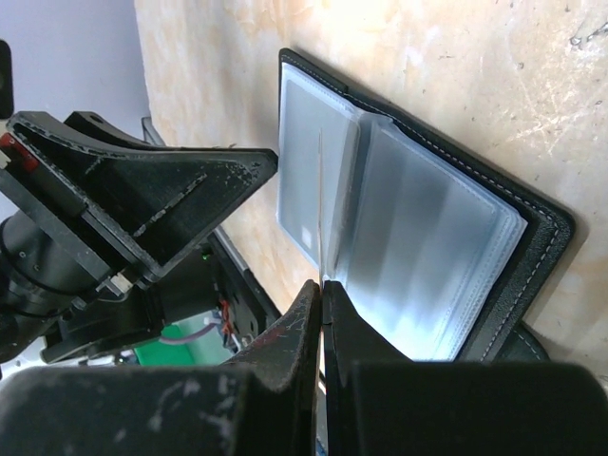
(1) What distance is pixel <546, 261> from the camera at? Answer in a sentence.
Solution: I'd say 10.8 cm.
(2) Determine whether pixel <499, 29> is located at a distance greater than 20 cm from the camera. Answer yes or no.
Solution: No
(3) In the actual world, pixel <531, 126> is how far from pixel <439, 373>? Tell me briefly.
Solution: Looks like 9.9 cm.
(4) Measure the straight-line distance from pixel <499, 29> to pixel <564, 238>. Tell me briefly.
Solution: roughly 6.0 cm
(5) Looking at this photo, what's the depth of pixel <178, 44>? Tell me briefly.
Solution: Estimated at 37.3 cm.
